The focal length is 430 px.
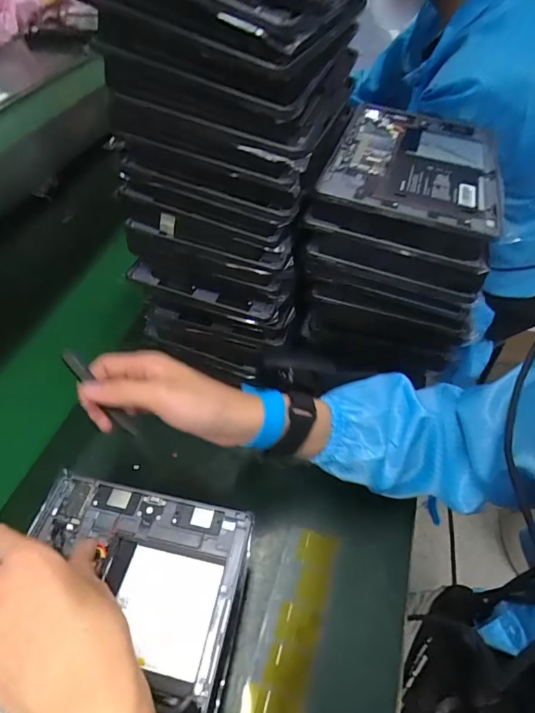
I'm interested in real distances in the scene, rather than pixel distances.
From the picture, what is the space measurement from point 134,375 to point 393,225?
10.17 inches

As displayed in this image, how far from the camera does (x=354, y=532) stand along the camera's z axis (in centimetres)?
42.9

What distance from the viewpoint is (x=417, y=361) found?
1.711 ft

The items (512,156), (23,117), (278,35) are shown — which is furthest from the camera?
(23,117)

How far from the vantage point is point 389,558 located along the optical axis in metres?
0.41

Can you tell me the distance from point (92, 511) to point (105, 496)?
0.61 inches

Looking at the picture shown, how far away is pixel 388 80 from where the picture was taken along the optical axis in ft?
2.66

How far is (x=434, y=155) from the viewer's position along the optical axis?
1.542 feet

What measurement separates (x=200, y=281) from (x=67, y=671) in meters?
0.34

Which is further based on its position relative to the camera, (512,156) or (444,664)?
(512,156)

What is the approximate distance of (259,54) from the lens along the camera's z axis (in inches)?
11.15

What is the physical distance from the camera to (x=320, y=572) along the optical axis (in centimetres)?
40.7

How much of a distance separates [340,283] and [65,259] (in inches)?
22.57

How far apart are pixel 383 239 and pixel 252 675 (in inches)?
15.09

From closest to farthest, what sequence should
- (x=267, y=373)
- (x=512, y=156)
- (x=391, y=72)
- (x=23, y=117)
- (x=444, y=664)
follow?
1. (x=267, y=373)
2. (x=444, y=664)
3. (x=512, y=156)
4. (x=391, y=72)
5. (x=23, y=117)

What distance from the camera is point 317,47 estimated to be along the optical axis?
0.34m

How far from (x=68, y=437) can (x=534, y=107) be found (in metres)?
0.66

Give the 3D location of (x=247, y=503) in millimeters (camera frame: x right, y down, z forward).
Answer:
(-21, 154, 455)

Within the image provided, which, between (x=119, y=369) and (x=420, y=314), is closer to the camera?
(x=119, y=369)

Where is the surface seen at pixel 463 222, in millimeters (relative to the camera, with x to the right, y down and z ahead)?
(172, -118, 382)

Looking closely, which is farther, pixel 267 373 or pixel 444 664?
pixel 444 664

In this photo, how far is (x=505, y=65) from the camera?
19.17 inches

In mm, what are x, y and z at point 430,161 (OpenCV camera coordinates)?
(173, -206, 460)
